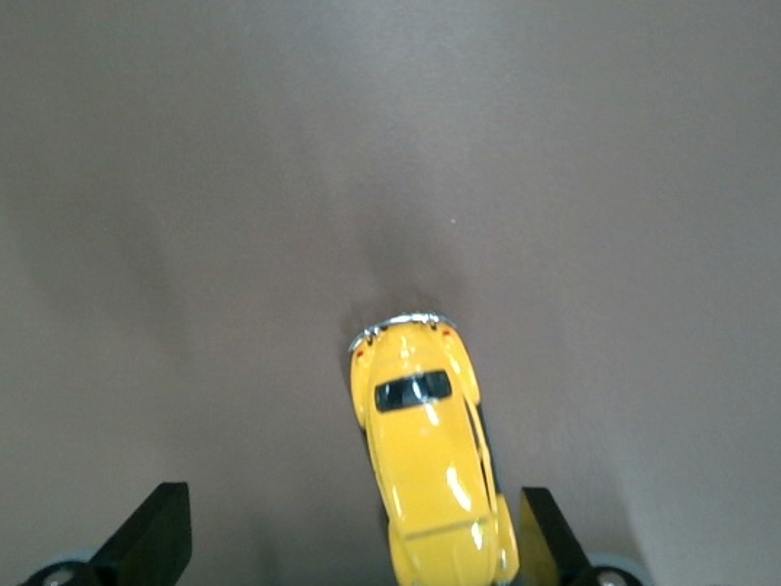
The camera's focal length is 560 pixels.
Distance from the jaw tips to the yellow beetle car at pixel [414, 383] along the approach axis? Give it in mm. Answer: 37 mm
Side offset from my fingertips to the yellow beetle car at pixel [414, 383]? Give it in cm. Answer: right by 1.7 cm
